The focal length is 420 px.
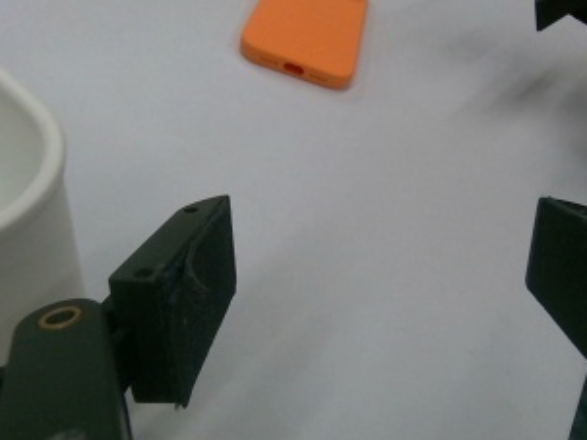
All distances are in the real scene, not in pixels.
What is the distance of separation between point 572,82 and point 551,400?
31.0 cm

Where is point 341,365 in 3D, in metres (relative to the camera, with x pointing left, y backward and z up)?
(-0.020, -0.169, -0.059)

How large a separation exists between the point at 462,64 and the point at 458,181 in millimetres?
136

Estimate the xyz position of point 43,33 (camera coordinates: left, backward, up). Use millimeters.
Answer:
(134, -240, 100)

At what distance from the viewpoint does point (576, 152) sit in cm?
29.8

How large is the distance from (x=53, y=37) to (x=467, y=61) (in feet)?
0.960

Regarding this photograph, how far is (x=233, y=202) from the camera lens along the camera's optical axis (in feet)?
0.668

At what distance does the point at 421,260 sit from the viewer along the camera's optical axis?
208 mm

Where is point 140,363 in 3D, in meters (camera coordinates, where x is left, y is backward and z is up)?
(0.025, -0.071, -0.023)

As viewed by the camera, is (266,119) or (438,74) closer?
(266,119)

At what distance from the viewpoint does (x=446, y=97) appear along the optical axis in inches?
11.76

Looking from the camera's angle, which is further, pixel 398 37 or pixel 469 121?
pixel 398 37

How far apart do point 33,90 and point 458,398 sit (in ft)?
0.796

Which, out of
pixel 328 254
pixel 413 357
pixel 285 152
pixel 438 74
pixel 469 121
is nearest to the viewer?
pixel 413 357

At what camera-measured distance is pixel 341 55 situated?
0.278 m

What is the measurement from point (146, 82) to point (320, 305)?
154mm

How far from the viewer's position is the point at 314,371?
0.165 m

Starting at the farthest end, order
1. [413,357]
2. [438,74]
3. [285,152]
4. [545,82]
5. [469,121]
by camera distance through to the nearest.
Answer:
[545,82], [438,74], [469,121], [285,152], [413,357]

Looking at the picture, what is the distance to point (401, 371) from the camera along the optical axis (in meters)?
0.172

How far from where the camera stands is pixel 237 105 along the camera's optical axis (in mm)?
243

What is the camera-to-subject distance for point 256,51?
26.3cm

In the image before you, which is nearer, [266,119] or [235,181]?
[235,181]
